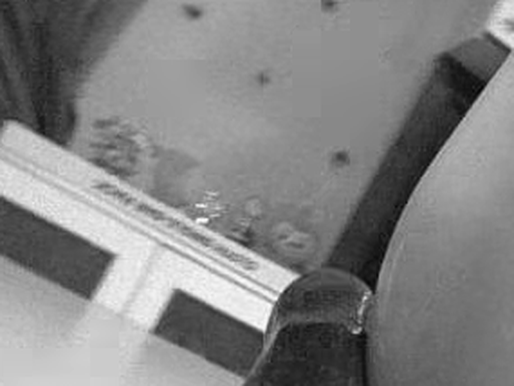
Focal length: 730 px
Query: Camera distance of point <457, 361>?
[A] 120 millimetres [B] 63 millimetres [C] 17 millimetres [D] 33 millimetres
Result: B
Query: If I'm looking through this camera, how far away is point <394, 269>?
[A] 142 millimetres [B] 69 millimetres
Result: B
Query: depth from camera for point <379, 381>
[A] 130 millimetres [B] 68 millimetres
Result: B
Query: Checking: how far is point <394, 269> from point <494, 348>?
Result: 12 millimetres
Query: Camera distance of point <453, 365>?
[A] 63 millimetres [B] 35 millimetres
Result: A
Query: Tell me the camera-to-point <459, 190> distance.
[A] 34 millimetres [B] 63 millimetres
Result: B
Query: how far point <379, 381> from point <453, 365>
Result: 8 millimetres
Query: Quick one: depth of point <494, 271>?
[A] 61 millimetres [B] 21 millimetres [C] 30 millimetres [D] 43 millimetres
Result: A
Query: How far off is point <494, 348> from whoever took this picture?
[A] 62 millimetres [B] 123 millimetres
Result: A
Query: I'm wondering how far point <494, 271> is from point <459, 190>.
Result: 8 millimetres
